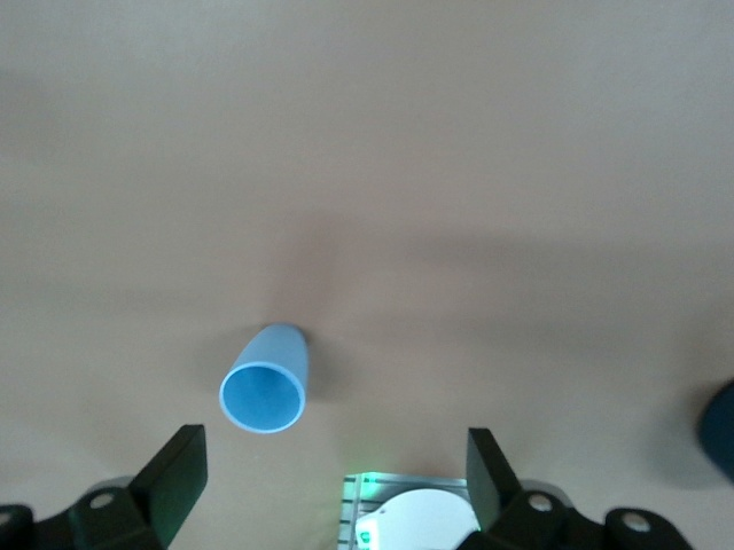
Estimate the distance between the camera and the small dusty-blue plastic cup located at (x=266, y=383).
0.475 m
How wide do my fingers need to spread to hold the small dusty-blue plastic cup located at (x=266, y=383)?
0.077 m
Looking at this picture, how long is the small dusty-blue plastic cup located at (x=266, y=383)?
0.113 m
